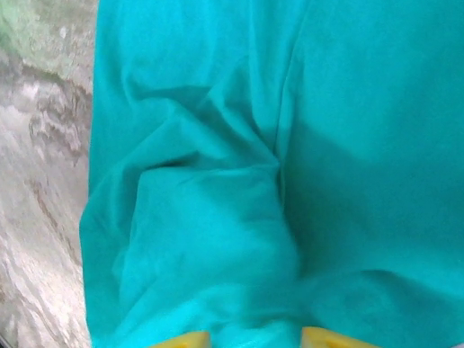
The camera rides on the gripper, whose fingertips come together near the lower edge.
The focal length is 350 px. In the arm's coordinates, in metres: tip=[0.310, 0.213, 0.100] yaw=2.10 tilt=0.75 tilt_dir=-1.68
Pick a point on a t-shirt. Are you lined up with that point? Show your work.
T-shirt: pixel (310, 161)
Spot straight below the gripper: (353, 293)
Gap right in the image ≈ -0.023 m
Gap up in the image ≈ 0.058 m
Image right, in the arm's axes = (cos(yaw), sin(yaw)) = (cos(2.10), sin(2.10)) = (-0.505, 0.863)
Image up, in the arm's axes = (-sin(yaw), cos(yaw)) = (-0.863, -0.505)
Move = gap right × image right + gap up × image up = -0.023 × (-0.505, 0.863) + 0.058 × (-0.863, -0.505) = (-0.038, -0.049) m
Target = tip + move = (0.310, 0.213) + (-0.038, -0.049) = (0.272, 0.164) m
Distance to move = √((-0.038)² + (-0.049)²) = 0.062 m
Lined up (within 0.02 m)? 0.062 ≥ 0.02, so no
